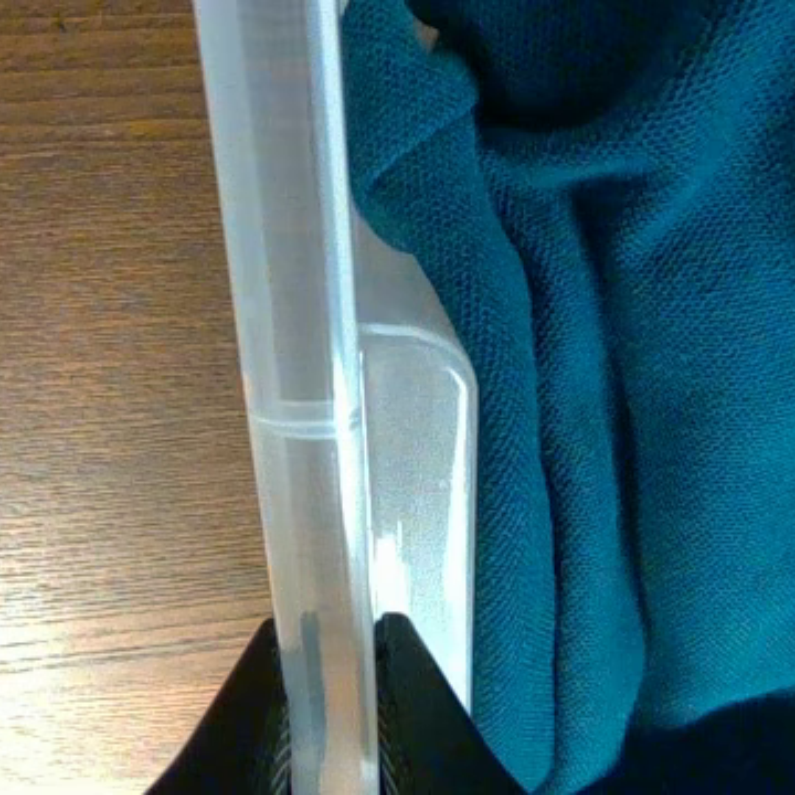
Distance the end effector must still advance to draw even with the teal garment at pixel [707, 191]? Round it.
The teal garment: 11 centimeters.

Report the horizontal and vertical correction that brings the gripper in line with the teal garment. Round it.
9 centimeters right and 4 centimeters up to line up with the teal garment.

